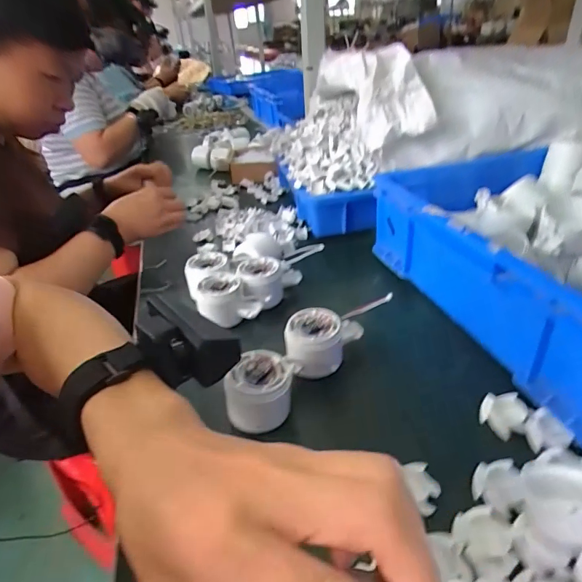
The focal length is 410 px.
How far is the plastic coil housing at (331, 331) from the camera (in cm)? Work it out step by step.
Opposite edges: (288, 320), (389, 301)
Real span ≈ 10.8 cm
Span in the image = √((389 − 288)² + (320 − 301)²) = 103 px
Distance = focal length × real span / span in the image = 410 × 10.8 / 103 = 43.0 cm
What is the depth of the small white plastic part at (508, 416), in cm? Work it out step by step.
Opposite edges: (478, 411), (532, 411)
Real span ≈ 4.9 cm
Span in the image = 532 − 478 = 54 px
Distance = focal length × real span / span in the image = 410 × 4.9 / 54 = 37.2 cm
